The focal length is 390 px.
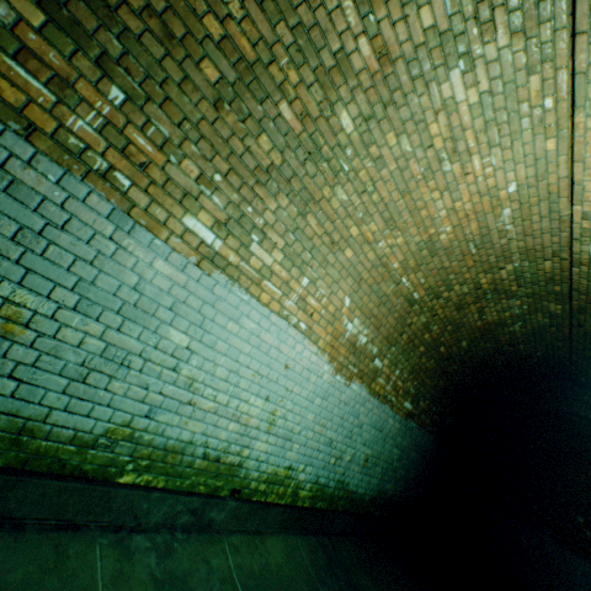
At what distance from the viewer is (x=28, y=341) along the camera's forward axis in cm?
231

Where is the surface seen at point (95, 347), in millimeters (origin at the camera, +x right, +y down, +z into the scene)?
(-1252, 325, 2582)

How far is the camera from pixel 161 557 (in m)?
2.92

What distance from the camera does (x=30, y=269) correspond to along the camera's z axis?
2.23 meters

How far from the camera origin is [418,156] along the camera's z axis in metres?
3.65

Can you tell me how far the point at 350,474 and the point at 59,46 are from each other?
5.54 meters

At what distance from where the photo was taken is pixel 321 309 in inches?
164

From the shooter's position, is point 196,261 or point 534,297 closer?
point 196,261

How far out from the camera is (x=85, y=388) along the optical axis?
260 cm

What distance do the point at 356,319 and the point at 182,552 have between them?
278cm

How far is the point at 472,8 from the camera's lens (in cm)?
263

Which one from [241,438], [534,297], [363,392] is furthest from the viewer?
[534,297]

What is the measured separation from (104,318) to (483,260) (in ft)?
14.8

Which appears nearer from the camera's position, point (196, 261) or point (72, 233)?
point (72, 233)

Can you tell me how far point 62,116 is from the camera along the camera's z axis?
2.14m

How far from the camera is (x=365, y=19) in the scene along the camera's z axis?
2676mm

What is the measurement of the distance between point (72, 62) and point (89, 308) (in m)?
1.36

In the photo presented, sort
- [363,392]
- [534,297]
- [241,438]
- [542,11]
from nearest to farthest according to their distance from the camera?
[542,11] → [241,438] → [363,392] → [534,297]

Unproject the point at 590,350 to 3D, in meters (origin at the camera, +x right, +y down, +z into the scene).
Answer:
(5.12, 0.95, 6.55)

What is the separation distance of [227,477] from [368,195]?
9.78 ft

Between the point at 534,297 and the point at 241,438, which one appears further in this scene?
the point at 534,297

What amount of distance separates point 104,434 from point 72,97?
2075mm

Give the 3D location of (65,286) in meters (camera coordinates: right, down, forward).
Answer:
(-1.32, -0.06, 2.37)
